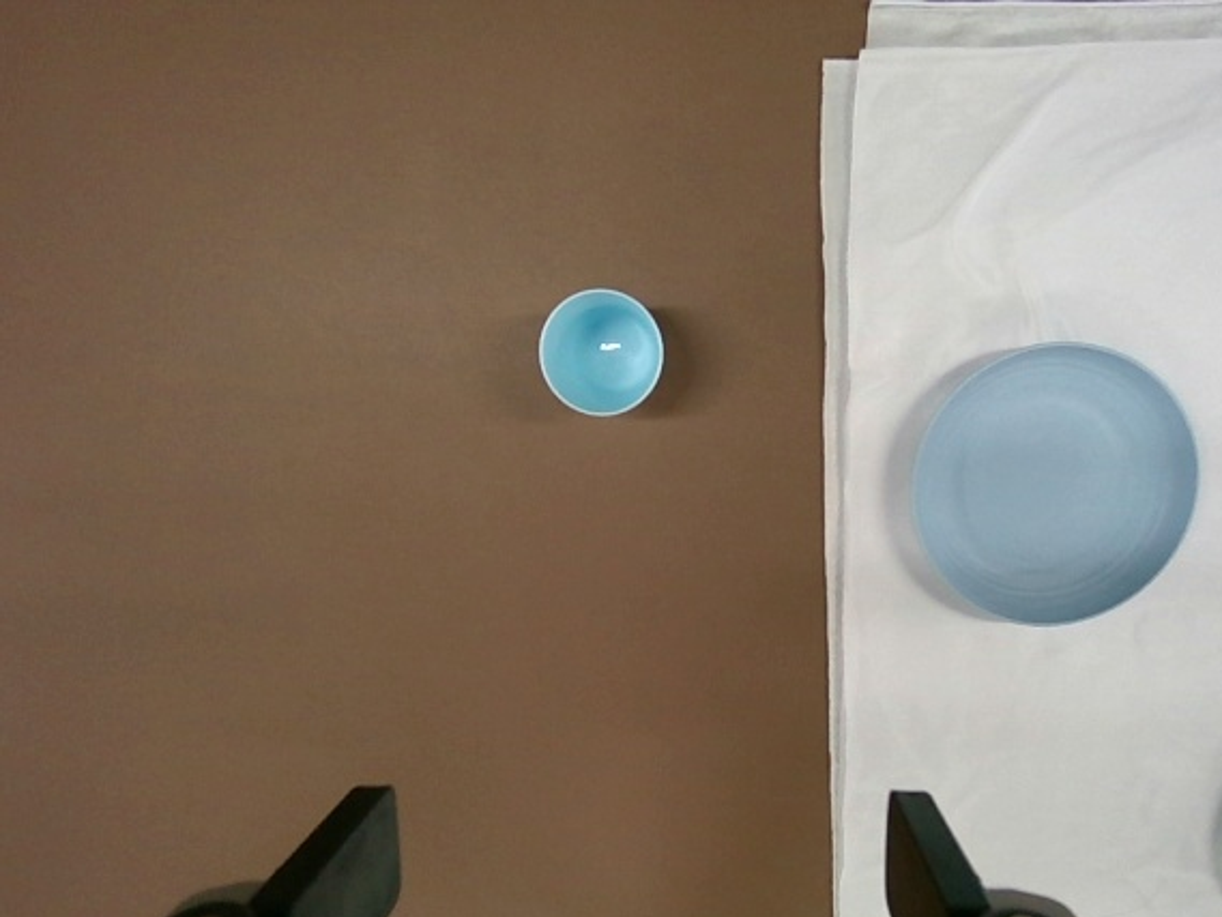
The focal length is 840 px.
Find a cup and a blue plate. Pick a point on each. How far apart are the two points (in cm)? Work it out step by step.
Cup: at (602, 353), depth ~ 58.1 cm
Blue plate: at (1055, 484), depth ~ 58.5 cm
Offset across the image ~ 33.2 cm
Depth offset = 58.5 - 58.1 = 0.4 cm
Distance = sqrt(offset across the image**2 + depth offset**2) = sqrt(33.2**2 + 0.4**2) = 33.2 cm
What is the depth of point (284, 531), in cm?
61.0
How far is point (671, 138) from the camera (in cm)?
55.9
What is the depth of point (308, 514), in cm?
60.8
